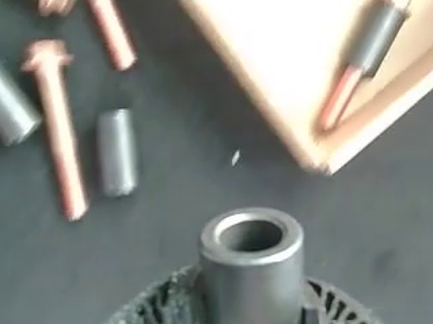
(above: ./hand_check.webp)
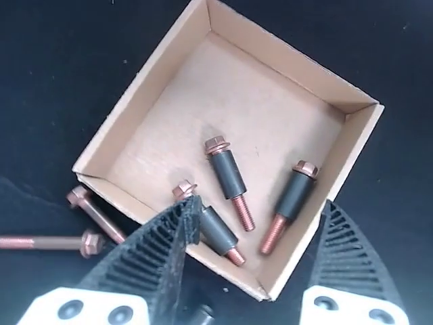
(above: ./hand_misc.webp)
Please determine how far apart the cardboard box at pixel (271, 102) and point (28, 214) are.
I get 208 millimeters.
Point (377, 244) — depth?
The camera is 239 millimeters from point (377, 244).
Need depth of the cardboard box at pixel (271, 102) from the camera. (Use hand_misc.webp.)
Roughly 241 millimeters.
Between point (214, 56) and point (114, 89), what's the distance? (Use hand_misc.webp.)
That's roughly 83 millimeters.
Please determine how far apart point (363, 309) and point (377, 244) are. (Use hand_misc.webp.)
About 193 millimeters, straight-line.
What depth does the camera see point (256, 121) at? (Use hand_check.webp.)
305 millimeters or so.
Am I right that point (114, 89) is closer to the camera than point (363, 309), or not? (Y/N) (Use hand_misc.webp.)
N
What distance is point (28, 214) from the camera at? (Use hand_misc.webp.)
Roughly 239 millimeters from the viewpoint.
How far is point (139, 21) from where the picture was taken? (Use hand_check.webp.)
Looks like 299 millimeters.
